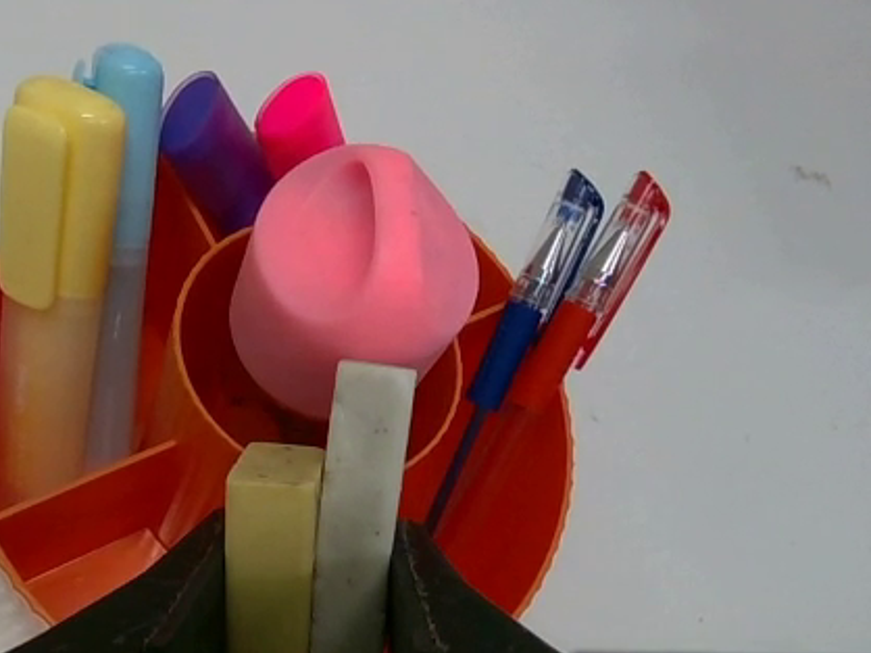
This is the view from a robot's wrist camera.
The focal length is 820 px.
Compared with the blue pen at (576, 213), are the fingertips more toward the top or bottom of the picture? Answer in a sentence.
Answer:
The fingertips are nearer the bottom of the picture than the blue pen at (576, 213).
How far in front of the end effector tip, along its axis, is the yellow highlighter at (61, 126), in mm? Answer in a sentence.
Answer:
Counting only the direction the gripper points, the yellow highlighter at (61, 126) is ahead of the jaw tips by 64 millimetres.
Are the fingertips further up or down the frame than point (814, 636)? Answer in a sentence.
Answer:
In the frame, the fingertips appear further up.
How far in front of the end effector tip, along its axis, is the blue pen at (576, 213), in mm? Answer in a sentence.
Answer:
Counting only the direction the gripper points, the blue pen at (576, 213) is ahead of the jaw tips by 99 millimetres.
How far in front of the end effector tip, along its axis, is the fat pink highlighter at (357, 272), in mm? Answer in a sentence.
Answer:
Counting only the direction the gripper points, the fat pink highlighter at (357, 272) is ahead of the jaw tips by 25 millimetres.
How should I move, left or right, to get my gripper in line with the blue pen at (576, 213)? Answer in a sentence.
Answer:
Relative to the end effector, the blue pen at (576, 213) falls on the right.
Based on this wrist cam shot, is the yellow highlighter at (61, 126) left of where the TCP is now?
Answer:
Yes
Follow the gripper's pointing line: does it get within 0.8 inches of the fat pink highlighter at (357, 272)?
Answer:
No
